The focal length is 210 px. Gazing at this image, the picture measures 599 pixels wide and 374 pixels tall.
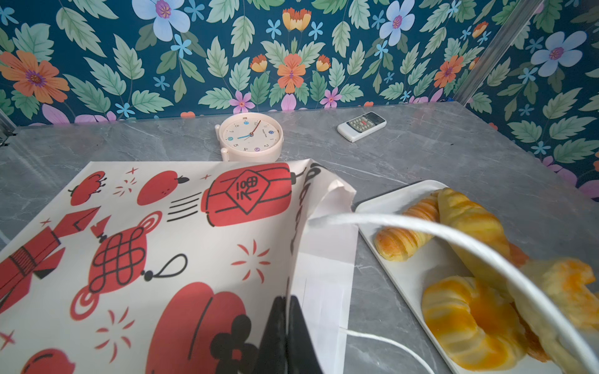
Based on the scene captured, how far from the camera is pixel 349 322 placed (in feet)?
0.828

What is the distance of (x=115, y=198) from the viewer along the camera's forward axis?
0.217m

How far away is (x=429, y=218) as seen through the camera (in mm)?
318

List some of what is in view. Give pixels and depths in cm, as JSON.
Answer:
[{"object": "paper bag", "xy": [162, 242], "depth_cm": 15.7}]

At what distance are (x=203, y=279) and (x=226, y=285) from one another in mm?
17

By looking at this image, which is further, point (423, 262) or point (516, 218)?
point (516, 218)

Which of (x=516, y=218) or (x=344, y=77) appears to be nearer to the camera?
(x=516, y=218)

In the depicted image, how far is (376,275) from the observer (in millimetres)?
291

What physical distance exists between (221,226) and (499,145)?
0.713 metres

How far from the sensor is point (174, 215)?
0.171 m

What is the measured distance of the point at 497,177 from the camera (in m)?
0.452

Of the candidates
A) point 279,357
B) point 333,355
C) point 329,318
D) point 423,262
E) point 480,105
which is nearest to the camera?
point 279,357

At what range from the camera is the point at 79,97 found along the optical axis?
1.380 ft

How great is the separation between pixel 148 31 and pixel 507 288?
65.2cm

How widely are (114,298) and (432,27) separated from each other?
2.470ft

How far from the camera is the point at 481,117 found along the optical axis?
0.661m

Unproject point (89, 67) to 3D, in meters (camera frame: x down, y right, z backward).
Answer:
(-0.216, -0.373, -0.393)

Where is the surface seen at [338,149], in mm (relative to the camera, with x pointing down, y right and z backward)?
(-82, 110, -458)
